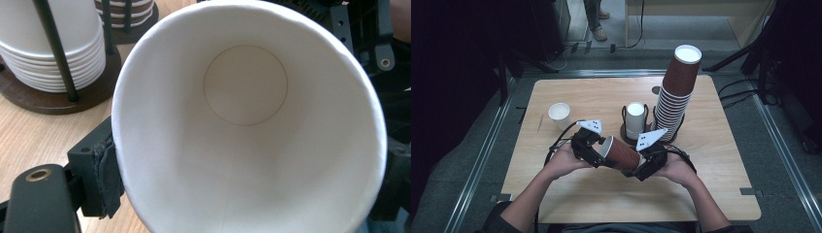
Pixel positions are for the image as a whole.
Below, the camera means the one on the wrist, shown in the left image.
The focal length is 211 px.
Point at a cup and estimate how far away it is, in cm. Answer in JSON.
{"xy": [247, 141], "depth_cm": 12.7}
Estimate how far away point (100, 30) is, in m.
0.173
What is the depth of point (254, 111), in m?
0.136
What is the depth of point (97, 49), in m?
0.175
